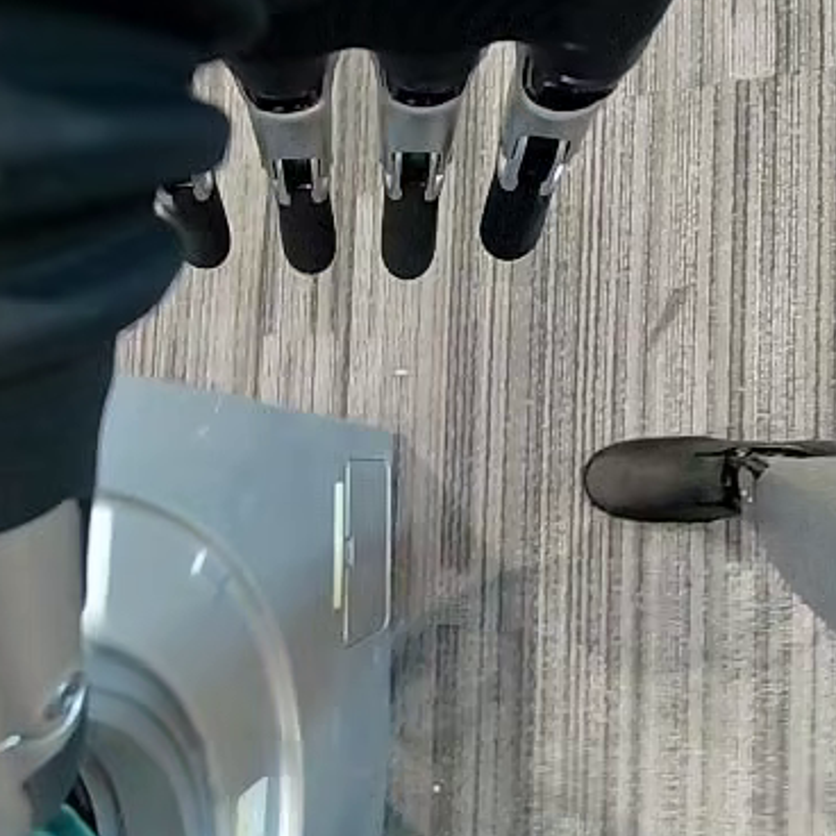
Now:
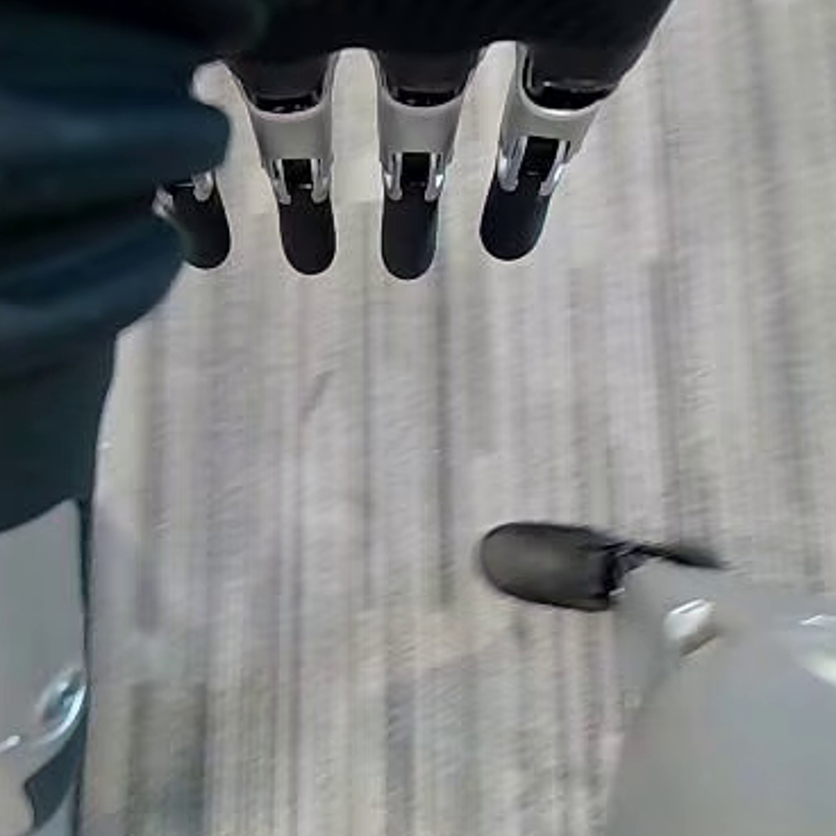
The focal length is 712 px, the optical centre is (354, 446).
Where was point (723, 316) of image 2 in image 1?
out of view
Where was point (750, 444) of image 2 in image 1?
out of view
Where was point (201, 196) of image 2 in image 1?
on the gripper
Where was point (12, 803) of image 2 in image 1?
on the gripper
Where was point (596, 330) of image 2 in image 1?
out of view
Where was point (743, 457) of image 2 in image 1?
out of view
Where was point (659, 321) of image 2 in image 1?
out of view
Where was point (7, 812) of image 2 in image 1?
on the gripper
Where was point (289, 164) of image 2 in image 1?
on the gripper
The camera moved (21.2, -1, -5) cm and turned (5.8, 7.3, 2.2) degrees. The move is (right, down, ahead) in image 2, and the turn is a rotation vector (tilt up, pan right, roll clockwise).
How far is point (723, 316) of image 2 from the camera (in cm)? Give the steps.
Match in image 1: out of view, so can't triangulate
Estimated depth ~ 57.9 cm
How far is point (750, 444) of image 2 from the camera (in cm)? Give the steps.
Match in image 1: out of view, so can't triangulate
Estimated depth ~ 56.1 cm
